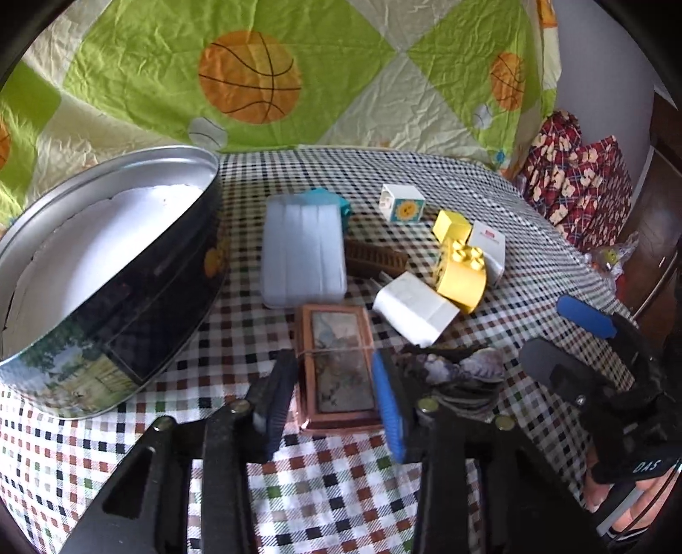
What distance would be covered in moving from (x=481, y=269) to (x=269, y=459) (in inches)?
6.87

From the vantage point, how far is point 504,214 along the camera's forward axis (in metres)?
0.36

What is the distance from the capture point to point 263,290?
153mm

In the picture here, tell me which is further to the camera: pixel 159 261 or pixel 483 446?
pixel 159 261

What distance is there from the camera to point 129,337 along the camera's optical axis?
9.3cm

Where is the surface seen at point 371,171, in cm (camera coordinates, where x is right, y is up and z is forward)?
(5.7, 18.2, 36.4)

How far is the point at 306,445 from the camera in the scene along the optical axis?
0.11 metres

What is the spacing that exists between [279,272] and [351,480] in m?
0.12

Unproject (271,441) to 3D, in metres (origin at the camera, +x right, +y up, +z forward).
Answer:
(-0.020, -0.048, 0.072)

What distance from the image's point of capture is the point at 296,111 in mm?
336

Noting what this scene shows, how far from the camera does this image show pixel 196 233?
0.12 m

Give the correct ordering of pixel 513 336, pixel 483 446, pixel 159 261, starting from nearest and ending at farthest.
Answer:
pixel 483 446 → pixel 159 261 → pixel 513 336

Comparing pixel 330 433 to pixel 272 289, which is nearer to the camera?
pixel 330 433

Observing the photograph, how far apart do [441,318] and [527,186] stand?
74.4 cm

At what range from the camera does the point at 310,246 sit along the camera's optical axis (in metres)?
0.16

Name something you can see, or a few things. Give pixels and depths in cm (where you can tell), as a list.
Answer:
- open round tin (98, 273)
- white charger (414, 307): 15.5 cm
- clear plastic box (303, 252)
- brown comb (375, 258): 19.1 cm
- copper-coloured flat case (337, 367): 12.0 cm

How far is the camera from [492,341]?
0.17 m

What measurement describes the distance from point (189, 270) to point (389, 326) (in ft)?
0.42
